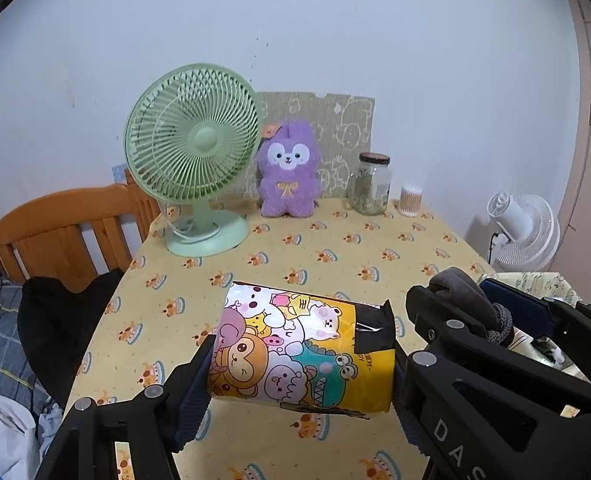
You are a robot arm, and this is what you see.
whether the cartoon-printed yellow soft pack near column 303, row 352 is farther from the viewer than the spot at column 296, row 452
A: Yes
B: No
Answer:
B
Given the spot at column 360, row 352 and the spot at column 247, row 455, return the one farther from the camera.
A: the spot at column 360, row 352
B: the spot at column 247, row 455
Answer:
B
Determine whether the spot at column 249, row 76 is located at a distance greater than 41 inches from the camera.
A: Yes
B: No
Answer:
B
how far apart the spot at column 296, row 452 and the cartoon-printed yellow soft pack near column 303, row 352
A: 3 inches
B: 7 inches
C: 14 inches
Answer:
B
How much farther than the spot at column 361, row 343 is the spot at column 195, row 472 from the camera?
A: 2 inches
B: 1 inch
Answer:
A
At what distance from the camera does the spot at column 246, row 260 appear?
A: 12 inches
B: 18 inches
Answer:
B
